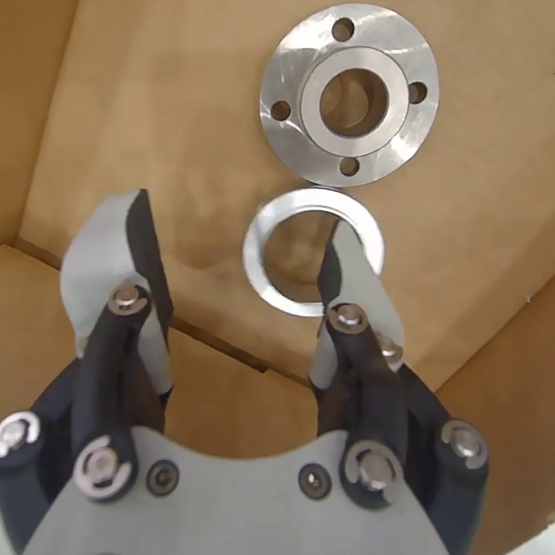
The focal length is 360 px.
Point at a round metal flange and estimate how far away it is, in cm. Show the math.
Position in the image: (288, 99)
Edge pixels: (349, 4), (349, 185)
Size in pixels = 185 - 4 = 181 px
Physical size ≈ 5.6 cm
Depth = focal length × physical size / size in pixels = 360 × 5.6 / 181 = 11.1 cm
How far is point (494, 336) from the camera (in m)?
0.145
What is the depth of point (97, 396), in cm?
6.8
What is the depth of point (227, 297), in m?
0.155
